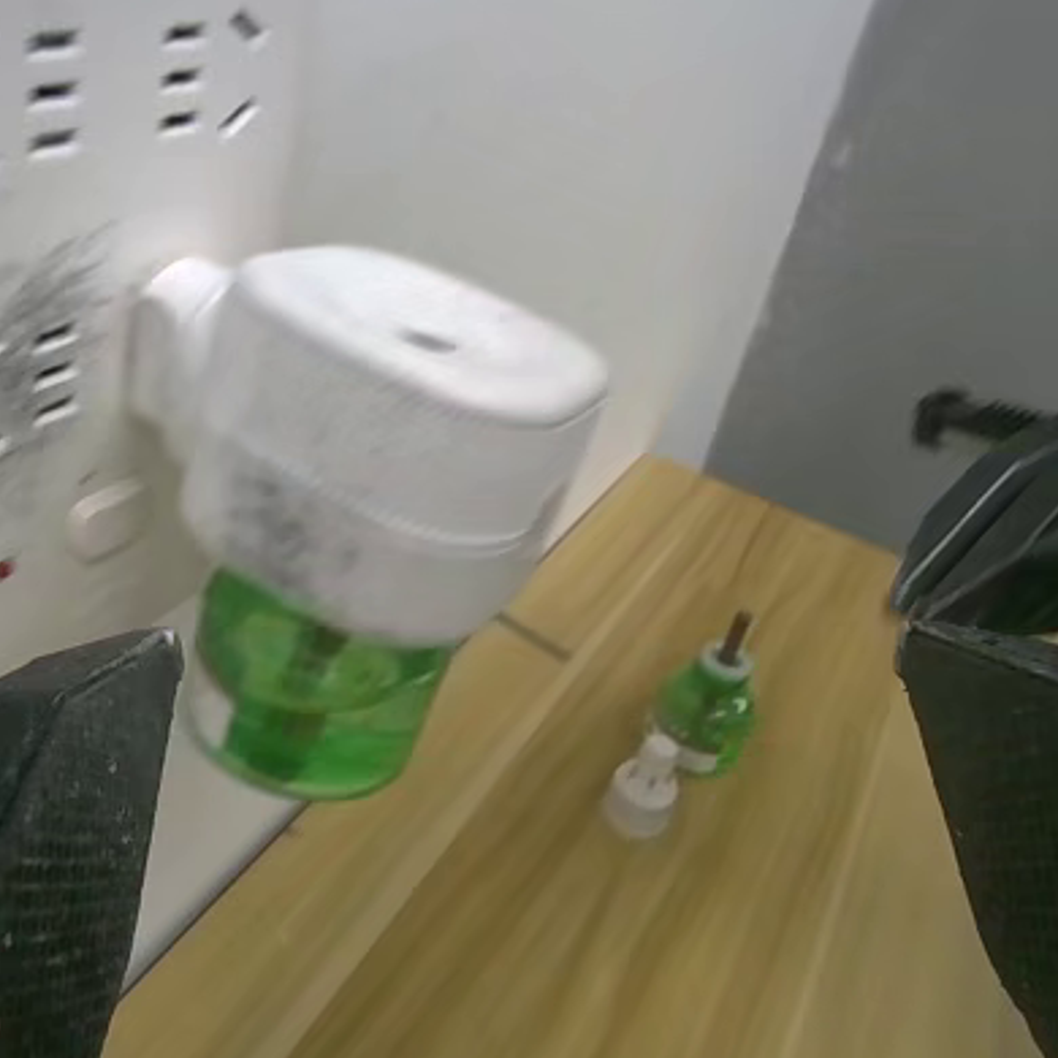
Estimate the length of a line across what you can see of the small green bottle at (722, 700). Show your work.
True size: about 3.8 cm
Opposite edges: (689, 663), (749, 729)
Size in the image = sqrt((749 - 689)^2 + (729 - 663)^2) = 89 px
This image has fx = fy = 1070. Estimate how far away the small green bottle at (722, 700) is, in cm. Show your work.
Distance from the camera = focal length * true size / size in the image = 1070 * 3.8 / 89 = 45.7 cm
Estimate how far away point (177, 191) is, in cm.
15.2
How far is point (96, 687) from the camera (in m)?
0.08
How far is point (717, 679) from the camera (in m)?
0.42
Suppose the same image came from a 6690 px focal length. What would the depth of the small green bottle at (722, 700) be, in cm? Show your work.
Distance from the camera = focal length * true size / size in the image = 6690 * 3.8 / 89 = 285.6 cm
